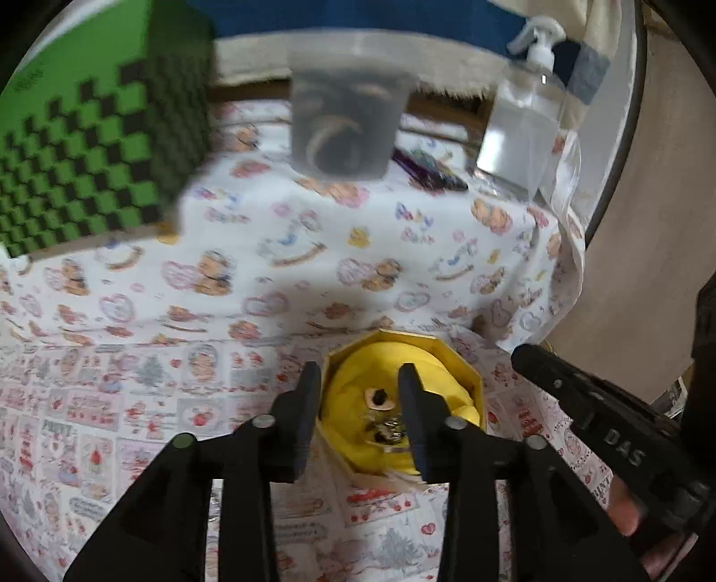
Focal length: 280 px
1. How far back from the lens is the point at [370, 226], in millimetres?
181 mm
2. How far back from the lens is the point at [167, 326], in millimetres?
196 mm
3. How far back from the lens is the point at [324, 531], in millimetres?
134 mm
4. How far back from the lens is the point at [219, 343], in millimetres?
223 mm
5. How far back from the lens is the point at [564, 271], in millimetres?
285 mm
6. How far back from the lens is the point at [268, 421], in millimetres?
77 mm
